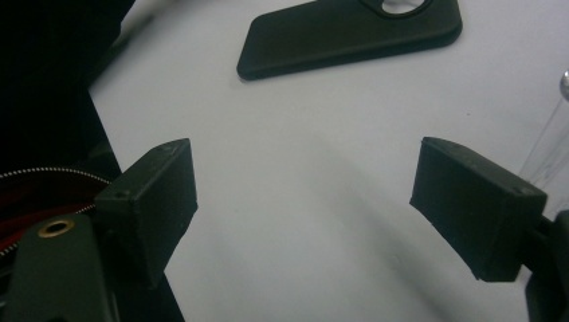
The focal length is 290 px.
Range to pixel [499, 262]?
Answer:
6.9 centimetres.
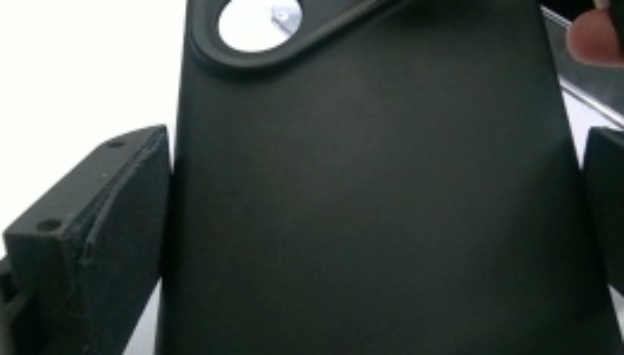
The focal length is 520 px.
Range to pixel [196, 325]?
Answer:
8.6 centimetres.
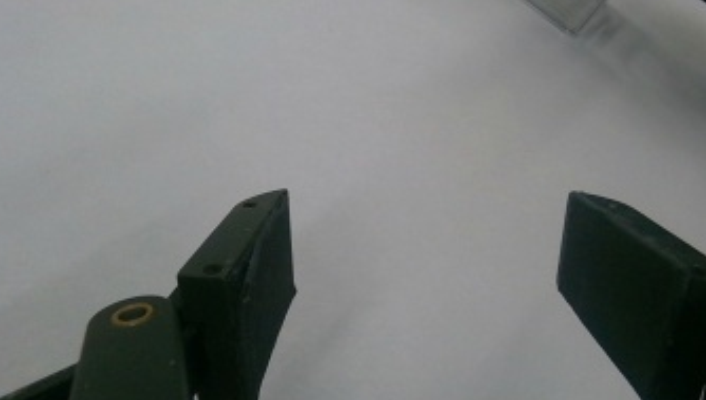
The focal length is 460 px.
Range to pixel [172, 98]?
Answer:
19.5 centimetres.
